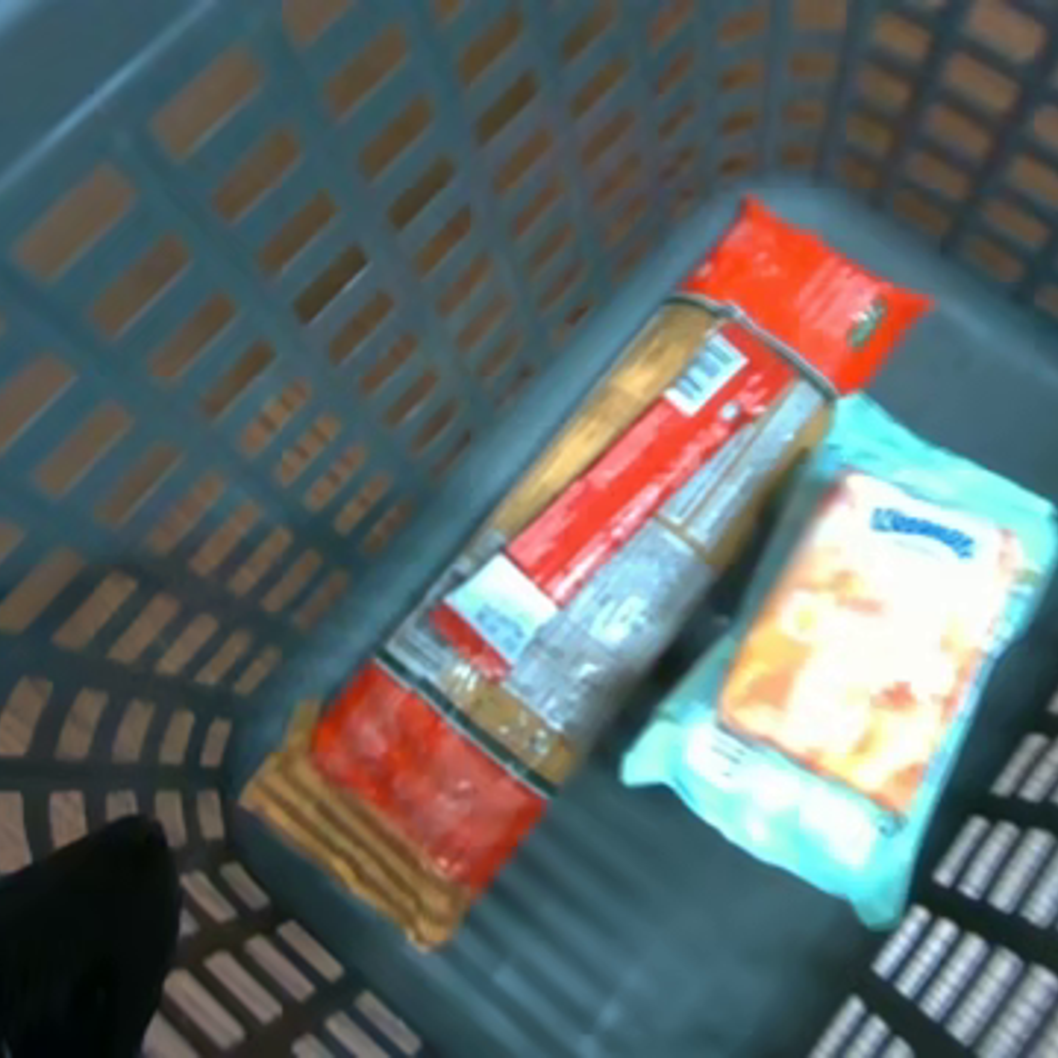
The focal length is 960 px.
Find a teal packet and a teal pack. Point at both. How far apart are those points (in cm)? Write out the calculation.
Teal packet: at (806, 733), depth ≈ 23.0 cm
Teal pack: at (797, 821), depth ≈ 22.8 cm
Gap across the image ≈ 2.1 cm
Depth gap = 23.0 - 22.8 = 0.2 cm
Straight-line distance = √(gap across the image² + depth gap²) = √(2.1² + 0.2²) = 2.1 cm
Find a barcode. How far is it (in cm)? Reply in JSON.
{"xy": [721, 362], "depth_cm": 36.0}
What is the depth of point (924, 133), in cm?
35.2
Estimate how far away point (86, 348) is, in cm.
20.3
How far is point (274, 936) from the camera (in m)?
0.311
